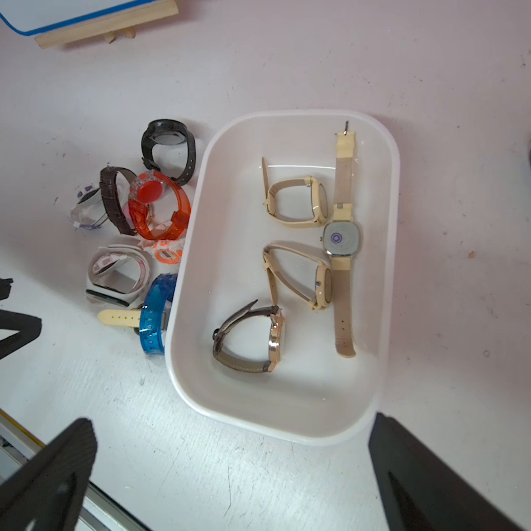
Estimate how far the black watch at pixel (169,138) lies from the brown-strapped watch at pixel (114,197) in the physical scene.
10.4 cm
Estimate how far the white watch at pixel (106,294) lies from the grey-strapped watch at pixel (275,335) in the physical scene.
18.9 cm
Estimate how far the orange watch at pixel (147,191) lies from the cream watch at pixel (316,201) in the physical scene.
18.1 cm
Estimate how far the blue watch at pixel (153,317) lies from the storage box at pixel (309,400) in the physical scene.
15.1 cm
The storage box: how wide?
17.0 cm
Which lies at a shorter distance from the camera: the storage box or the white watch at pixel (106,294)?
the storage box
